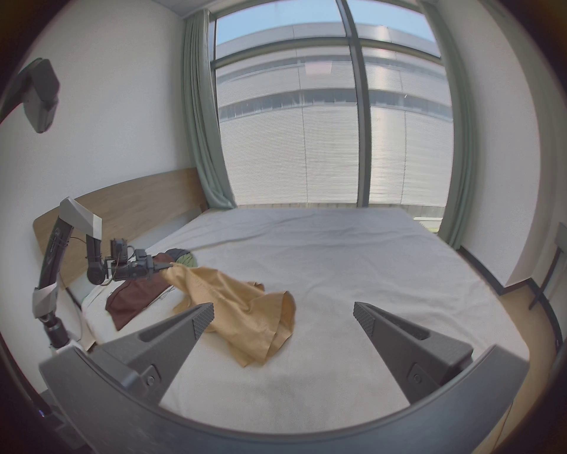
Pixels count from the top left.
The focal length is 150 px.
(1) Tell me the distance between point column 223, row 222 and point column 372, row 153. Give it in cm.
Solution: Approximately 138.0 centimeters.
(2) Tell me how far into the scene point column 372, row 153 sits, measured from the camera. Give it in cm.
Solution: Approximately 113.2 centimeters.
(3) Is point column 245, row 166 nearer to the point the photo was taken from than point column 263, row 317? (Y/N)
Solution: N.
